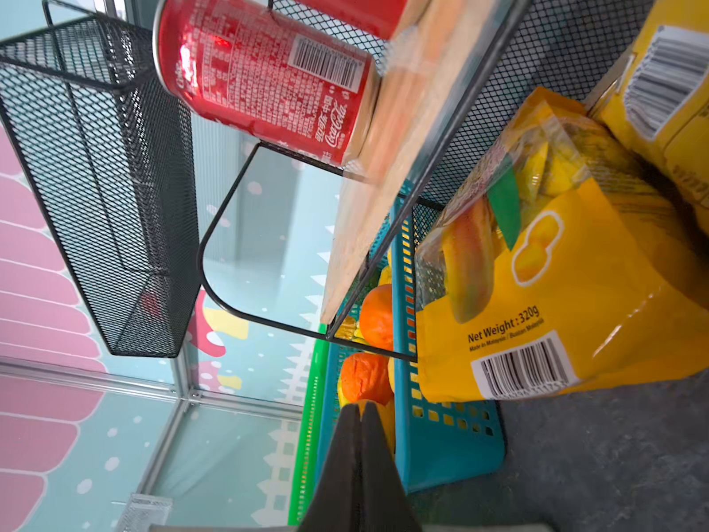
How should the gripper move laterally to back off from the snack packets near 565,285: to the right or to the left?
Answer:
left
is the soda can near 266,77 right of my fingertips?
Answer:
no
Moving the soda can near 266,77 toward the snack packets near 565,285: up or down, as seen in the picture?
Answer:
down
